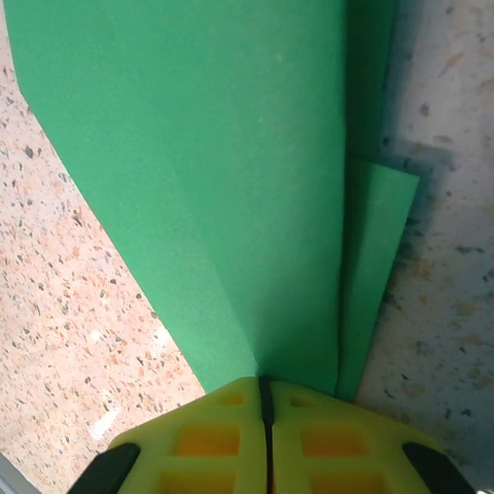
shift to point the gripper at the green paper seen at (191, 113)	left 0.6 in, up 2.4 in
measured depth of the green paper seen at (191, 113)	2.9 in
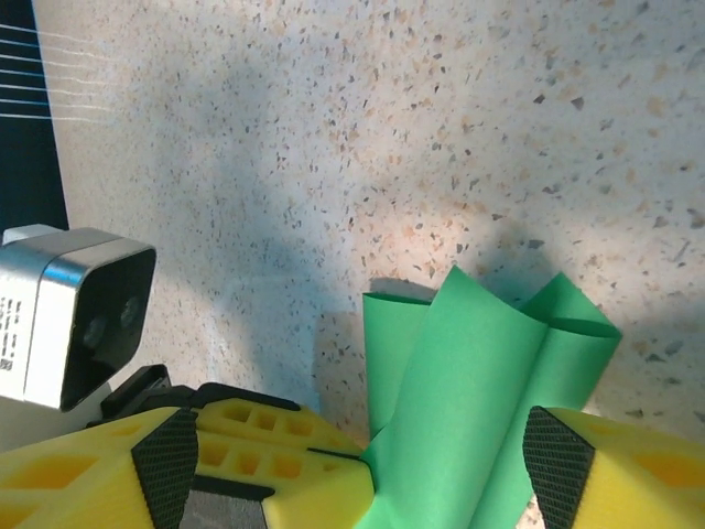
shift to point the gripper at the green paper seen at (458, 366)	right 0.9 in, up 0.2 in
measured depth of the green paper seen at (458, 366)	4.0 in
